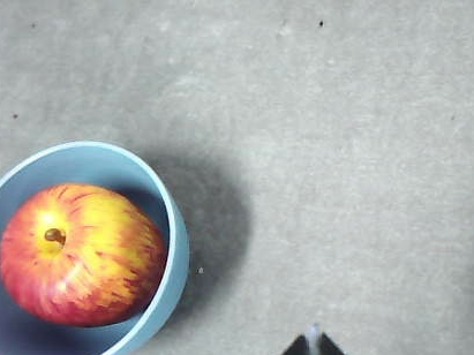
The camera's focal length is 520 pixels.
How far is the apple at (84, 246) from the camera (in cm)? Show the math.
True size: about 7.0 cm
Edge pixels: (59, 323), (104, 188)
Size in pixels = sqrt((104 - 59)^2 + (323 - 188)^2) = 142 px
Distance = focal length * true size / size in pixels = 520 * 7.0 / 142 = 25.6 cm
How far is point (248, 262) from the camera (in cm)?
29.7
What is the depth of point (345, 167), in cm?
29.9
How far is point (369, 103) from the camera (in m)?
0.30
